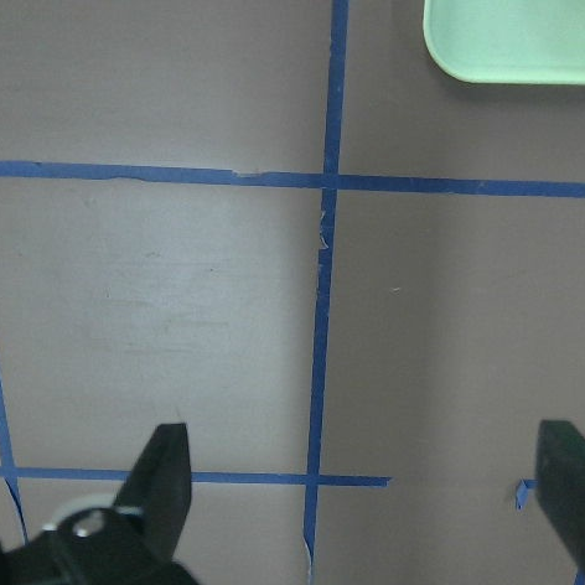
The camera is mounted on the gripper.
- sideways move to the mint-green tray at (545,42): 12.0 cm to the right
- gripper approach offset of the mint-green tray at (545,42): 23.0 cm
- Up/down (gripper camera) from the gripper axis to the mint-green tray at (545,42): up
